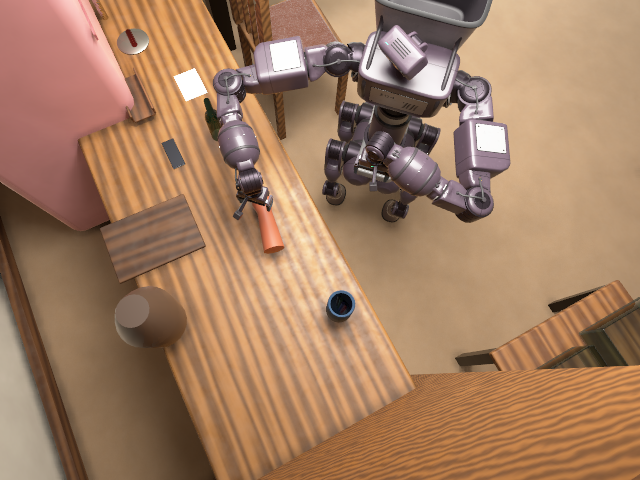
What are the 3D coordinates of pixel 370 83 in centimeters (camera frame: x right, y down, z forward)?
(16.6, -51.6, 145.4)

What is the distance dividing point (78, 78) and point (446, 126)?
206.3 cm

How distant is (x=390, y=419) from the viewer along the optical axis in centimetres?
124.8

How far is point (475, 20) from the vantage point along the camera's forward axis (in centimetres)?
135.5

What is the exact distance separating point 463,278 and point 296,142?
4.193ft

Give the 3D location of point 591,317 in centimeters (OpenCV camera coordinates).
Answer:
(118.2, 33.7, 192.1)

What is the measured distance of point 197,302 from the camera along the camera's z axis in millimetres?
1628

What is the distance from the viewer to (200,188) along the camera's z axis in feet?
5.790

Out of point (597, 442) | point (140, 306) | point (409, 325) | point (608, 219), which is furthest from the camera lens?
point (608, 219)

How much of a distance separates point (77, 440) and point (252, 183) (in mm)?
1721

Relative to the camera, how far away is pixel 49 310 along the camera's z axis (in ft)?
7.767

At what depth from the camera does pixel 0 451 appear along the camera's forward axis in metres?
1.769

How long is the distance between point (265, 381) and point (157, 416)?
100.2cm

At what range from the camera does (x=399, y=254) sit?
8.276 ft

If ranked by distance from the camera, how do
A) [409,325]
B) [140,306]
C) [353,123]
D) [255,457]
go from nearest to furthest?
1. [140,306]
2. [255,457]
3. [353,123]
4. [409,325]

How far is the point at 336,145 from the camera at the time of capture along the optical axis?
2104mm

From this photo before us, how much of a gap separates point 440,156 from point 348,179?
2.913 feet

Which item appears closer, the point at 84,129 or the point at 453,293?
the point at 84,129

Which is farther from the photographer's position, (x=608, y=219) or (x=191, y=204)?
(x=608, y=219)

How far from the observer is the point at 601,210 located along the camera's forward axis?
2.644 metres

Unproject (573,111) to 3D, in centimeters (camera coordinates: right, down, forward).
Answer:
(163.7, -83.0, 284.8)

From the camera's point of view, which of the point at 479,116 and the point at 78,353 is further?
the point at 78,353

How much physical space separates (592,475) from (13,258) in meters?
2.803
